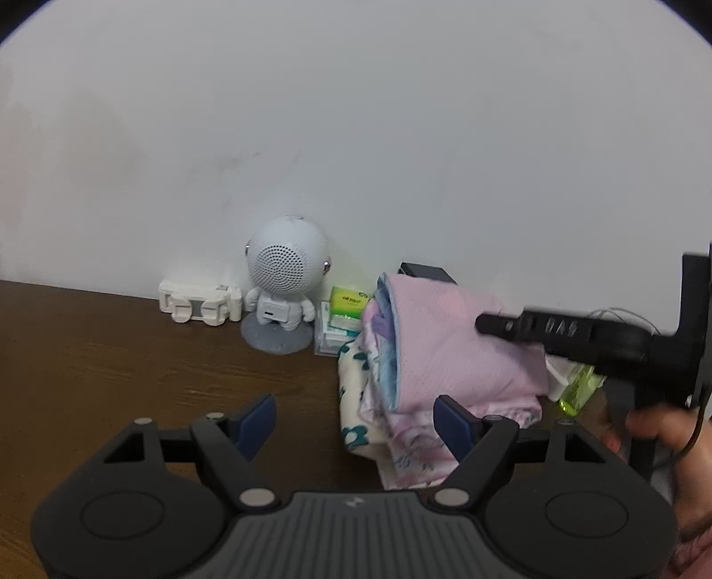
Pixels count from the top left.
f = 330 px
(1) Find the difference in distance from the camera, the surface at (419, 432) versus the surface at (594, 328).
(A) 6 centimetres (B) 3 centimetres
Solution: (A)
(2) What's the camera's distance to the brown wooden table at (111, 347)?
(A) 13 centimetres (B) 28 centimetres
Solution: (B)
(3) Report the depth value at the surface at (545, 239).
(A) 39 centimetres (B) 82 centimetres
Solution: (A)
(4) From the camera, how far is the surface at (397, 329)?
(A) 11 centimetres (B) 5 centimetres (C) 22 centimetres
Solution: (C)
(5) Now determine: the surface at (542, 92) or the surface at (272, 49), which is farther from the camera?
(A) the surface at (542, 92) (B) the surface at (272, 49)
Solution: (A)
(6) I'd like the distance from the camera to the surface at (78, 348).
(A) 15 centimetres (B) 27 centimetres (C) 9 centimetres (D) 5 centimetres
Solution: (B)
